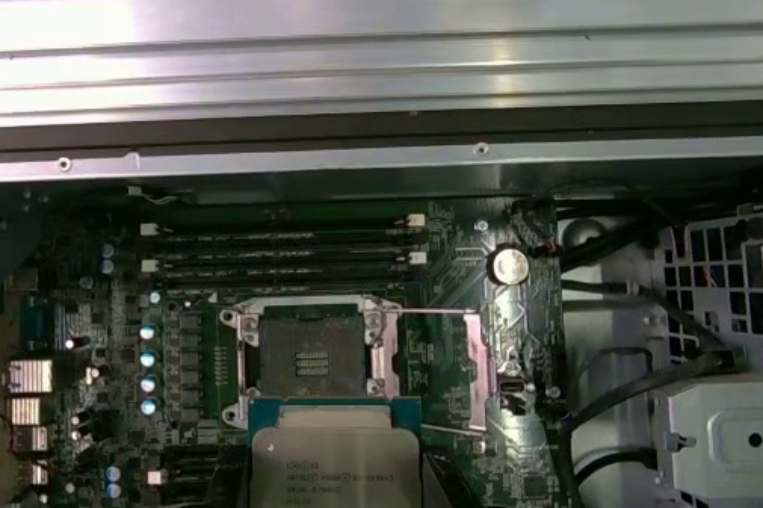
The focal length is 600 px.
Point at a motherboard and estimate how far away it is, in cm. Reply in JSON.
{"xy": [168, 312], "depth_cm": 34.0}
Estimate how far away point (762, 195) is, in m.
0.281
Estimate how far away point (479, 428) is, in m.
0.334
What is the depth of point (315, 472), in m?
0.153
